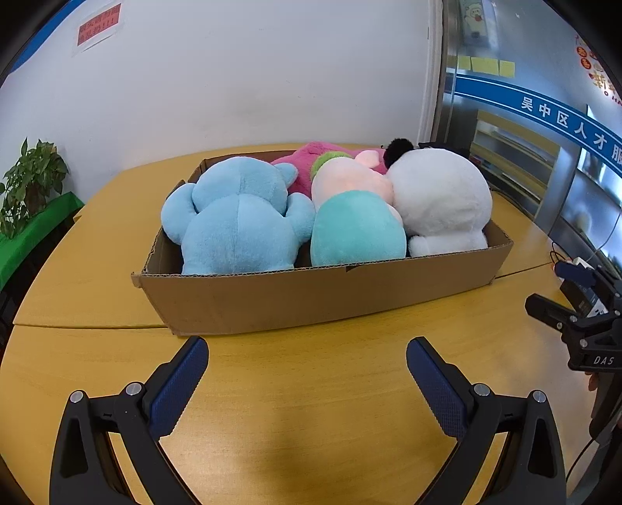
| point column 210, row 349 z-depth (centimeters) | 20.7 |
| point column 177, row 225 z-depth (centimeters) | 21.4 |
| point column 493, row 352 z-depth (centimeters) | 20.0 |
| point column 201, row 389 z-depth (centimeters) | 17.5 |
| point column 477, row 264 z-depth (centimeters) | 22.7 |
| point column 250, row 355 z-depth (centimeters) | 20.6 |
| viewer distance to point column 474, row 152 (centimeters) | 75.5 |
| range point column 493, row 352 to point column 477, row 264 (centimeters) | 10.6 |
